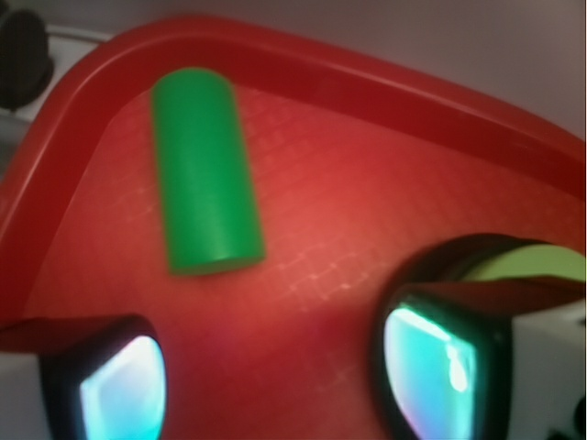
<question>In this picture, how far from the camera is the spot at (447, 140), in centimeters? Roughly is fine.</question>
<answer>Approximately 12 cm</answer>
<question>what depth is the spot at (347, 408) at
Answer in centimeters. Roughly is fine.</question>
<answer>Approximately 9 cm</answer>
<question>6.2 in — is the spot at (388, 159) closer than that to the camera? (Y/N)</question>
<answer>Y</answer>
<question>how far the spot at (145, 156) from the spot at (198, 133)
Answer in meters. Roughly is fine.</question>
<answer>Approximately 0.03 m</answer>
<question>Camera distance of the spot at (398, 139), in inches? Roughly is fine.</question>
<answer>Approximately 5 in</answer>
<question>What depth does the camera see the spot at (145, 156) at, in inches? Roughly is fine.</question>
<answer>Approximately 4 in</answer>
